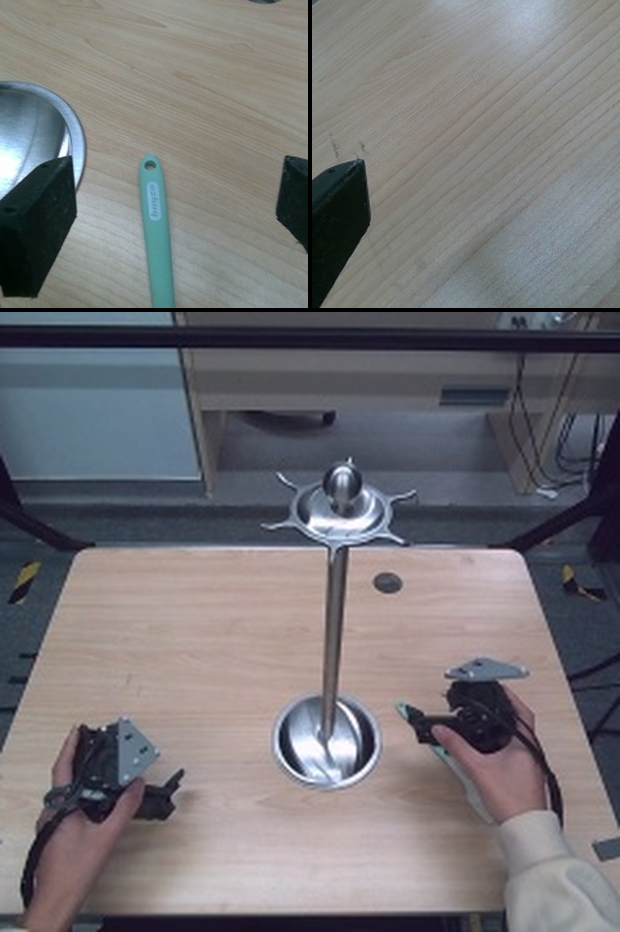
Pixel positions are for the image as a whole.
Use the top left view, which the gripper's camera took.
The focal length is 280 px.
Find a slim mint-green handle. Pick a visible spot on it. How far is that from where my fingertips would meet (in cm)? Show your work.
Where the fingertips would meet: pixel (175, 170), depth ≈ 11.2 cm
Slim mint-green handle: pixel (157, 225), depth ≈ 15.6 cm
Forward = object depth − fingertip depth = 15.6 − 11.2 = 4.4 cm
Right of the fingertips ≈ -0.7 cm
Down from the fingertips ≈ 3.3 cm
Straight-line distance = √(forward² + right² + down²) = √(4.4² + (-0.7)² + 3.3²) = 5.5 cm
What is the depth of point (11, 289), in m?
0.068
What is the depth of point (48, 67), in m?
0.234
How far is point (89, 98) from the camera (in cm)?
21.5
